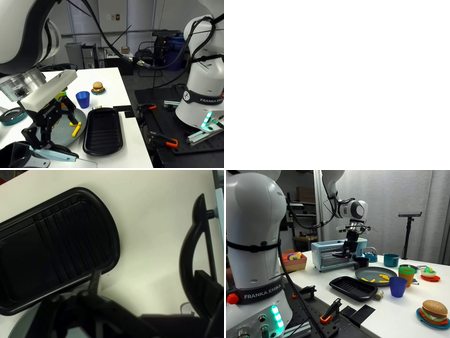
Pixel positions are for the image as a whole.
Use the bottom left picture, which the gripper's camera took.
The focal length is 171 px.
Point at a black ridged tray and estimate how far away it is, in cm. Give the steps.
Location: (45, 240)
Endpoints: (26, 210), (62, 289)
Apparent span = √((62 − 26)² + (289 − 210)²) = 87 px
Real span ≈ 15.0 cm
Distance from the camera = focal length × real span / apparent span = 171 × 15.0 / 87 = 29.5 cm
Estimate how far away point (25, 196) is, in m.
0.33
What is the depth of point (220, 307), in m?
0.09
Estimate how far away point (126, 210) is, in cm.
31.0
